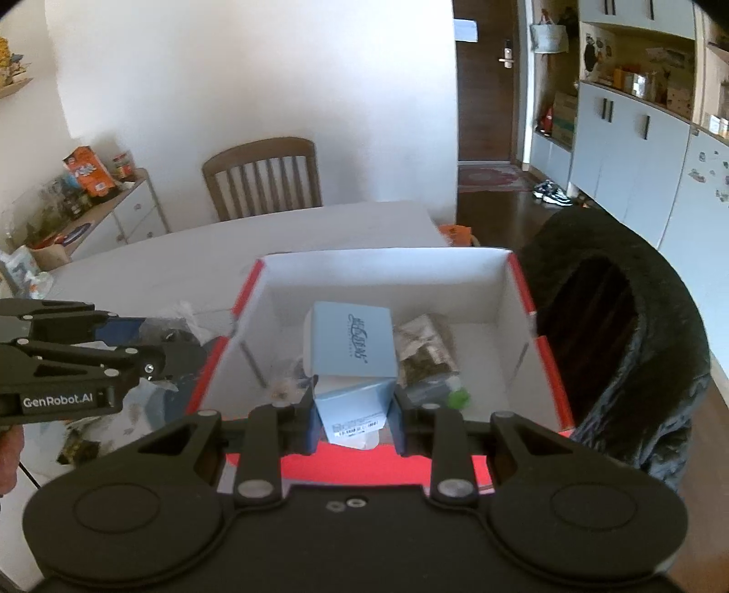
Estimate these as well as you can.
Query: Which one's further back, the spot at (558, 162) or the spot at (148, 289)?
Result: spot at (558, 162)
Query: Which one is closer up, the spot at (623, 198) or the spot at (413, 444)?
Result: spot at (413, 444)
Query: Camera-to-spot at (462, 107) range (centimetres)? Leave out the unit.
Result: 244
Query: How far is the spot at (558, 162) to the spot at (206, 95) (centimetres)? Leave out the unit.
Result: 245
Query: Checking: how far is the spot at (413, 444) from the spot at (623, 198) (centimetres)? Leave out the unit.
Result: 226
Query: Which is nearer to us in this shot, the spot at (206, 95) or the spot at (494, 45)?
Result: spot at (206, 95)
